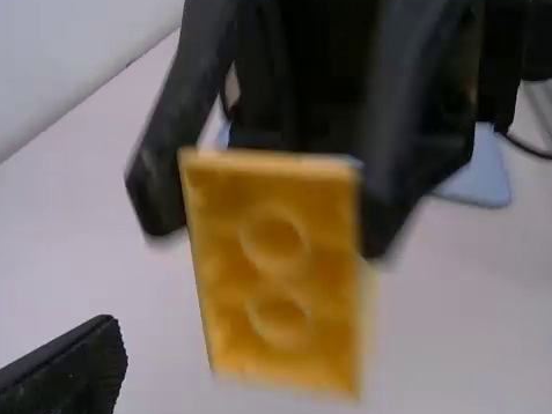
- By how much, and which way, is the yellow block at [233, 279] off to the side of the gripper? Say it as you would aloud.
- Left: two centimetres
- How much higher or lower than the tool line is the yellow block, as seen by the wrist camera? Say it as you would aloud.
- Up: two centimetres
